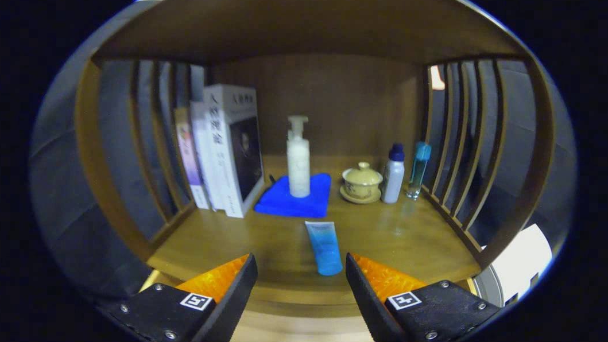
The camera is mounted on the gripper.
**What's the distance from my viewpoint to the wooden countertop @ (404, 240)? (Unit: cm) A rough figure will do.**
26

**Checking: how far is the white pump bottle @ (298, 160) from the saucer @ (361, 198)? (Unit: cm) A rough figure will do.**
15

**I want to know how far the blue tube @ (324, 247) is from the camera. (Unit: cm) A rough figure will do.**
24

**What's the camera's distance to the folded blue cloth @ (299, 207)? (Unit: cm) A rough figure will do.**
34

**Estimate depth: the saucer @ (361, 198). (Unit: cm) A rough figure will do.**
36

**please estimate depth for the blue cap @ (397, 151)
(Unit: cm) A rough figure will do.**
33

